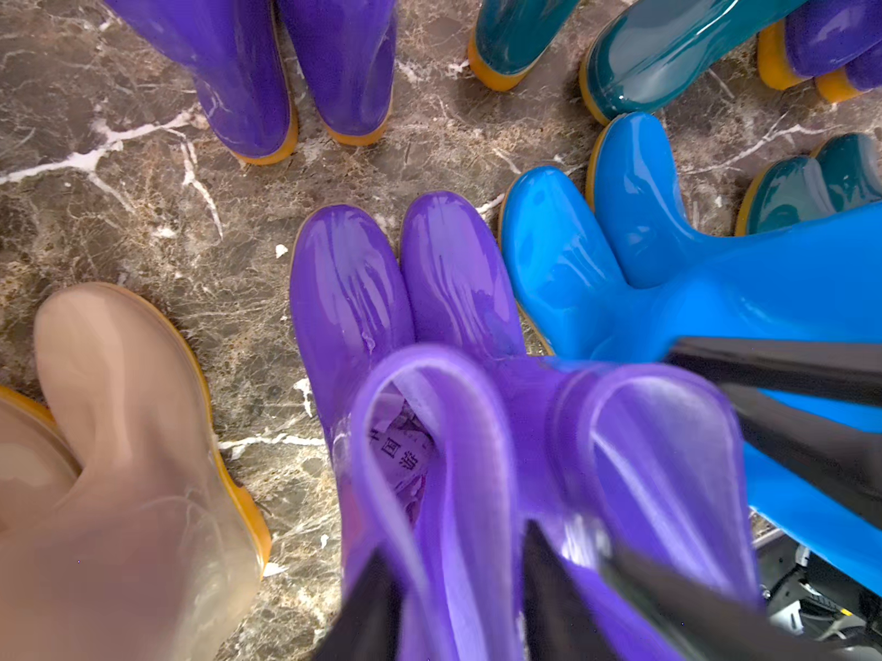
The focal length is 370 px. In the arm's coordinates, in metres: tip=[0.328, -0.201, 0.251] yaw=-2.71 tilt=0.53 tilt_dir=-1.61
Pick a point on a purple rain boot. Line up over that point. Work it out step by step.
Purple rain boot: pixel (215, 35)
Where the gripper would land: (394, 389)
Error right in the picture ≈ -0.083 m
Error up in the picture ≈ 0.165 m
Picture right, in the arm's axes = (cos(yaw), sin(yaw)) = (cos(-2.71), sin(-2.71)) = (-0.908, -0.418)
Picture up, in the arm's axes = (-sin(yaw), cos(yaw)) = (0.418, -0.908)
Move = error right · picture right + error up · picture up = -0.083 · (-0.908, -0.418) + 0.165 · (0.418, -0.908) = (0.144, -0.115) m
Goal = tip + move = (0.328, -0.201) + (0.144, -0.115) = (0.472, -0.316) m
Distance to move = √(0.144² + (-0.115)²) = 0.184 m
Lined up before moving (within 0.02 m)? 0.184 ≥ 0.02, so no
